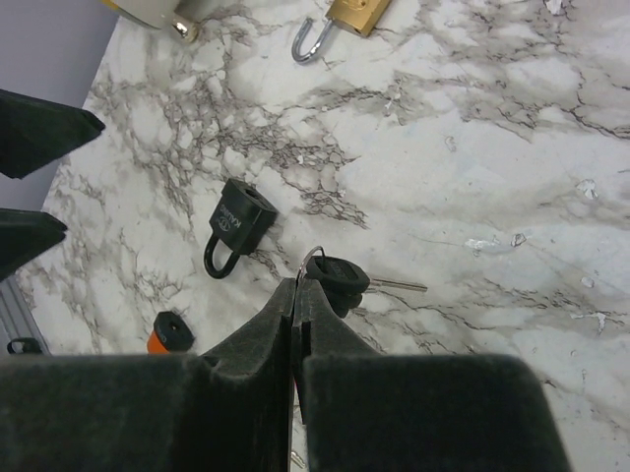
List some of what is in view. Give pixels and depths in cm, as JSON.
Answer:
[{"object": "black padlock", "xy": [237, 224], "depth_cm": 33.1}]

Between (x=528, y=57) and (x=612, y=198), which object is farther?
(x=528, y=57)

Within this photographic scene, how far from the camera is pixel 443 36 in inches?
11.03

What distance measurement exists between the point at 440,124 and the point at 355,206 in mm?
84

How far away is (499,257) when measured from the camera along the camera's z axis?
0.236 metres

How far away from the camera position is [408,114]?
11.27 inches

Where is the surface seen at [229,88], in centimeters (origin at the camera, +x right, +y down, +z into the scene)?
(-9.2, -15.7, 40.7)

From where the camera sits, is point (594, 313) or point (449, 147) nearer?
point (594, 313)

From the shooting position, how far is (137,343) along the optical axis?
1.395 ft

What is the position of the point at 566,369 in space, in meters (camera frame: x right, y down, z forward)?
(0.136, 0.071, 0.208)

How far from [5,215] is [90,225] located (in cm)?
42.3

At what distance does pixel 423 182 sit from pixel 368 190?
0.043 meters

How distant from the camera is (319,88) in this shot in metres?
0.337

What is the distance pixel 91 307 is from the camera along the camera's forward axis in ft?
1.621

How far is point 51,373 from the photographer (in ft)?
0.109

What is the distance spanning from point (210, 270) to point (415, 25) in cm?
26.9

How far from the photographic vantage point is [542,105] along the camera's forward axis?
23.6 centimetres
